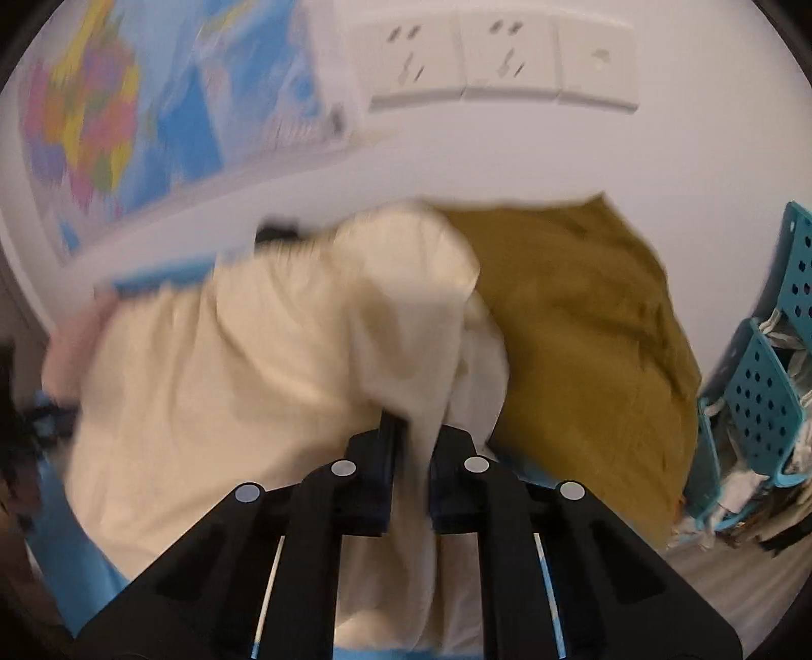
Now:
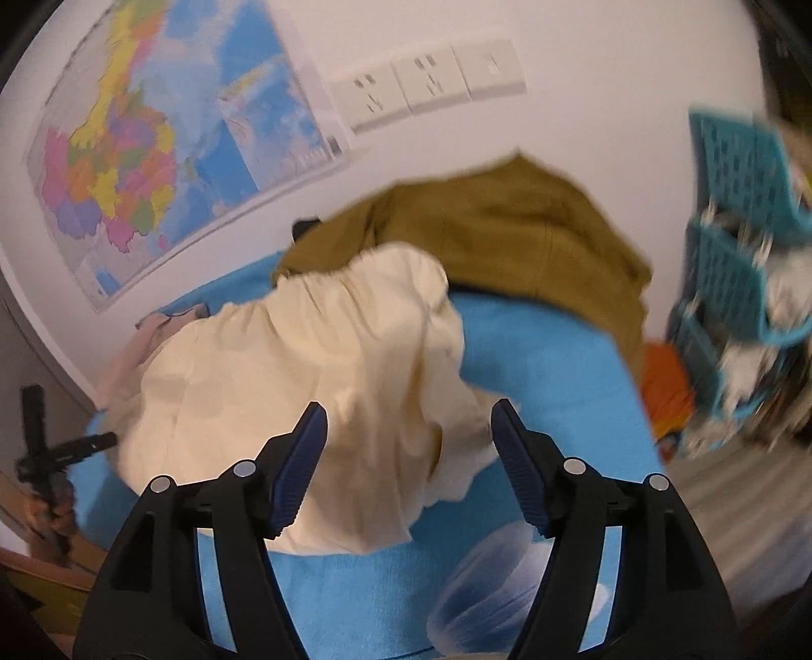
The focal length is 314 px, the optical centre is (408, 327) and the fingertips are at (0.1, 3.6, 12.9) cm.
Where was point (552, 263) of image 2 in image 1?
[634, 458]
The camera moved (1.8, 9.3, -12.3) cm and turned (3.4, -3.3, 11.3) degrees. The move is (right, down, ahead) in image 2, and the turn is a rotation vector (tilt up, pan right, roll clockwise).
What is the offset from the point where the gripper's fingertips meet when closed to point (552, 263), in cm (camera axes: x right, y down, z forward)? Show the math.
Match in image 1: (634, 458)
Lens distortion: too large to triangulate
Estimated depth ≈ 24.4 cm
Right of the camera ≈ 12.3 cm
Down from the camera ≈ -5.4 cm
From the fingertips = (right, down, depth) - fingertips = (12.3, -5.4, 24.4) - (0.1, 3.6, 12.9) = (12.2, -9.0, 11.5) cm
Between the fingers? no
